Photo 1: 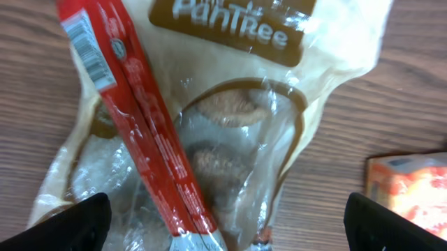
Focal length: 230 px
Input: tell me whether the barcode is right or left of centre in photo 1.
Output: Left.
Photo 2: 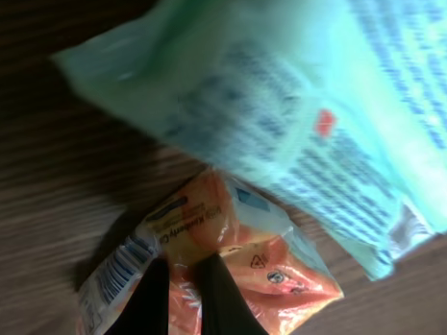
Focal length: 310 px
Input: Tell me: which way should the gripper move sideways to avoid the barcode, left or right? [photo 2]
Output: Right.
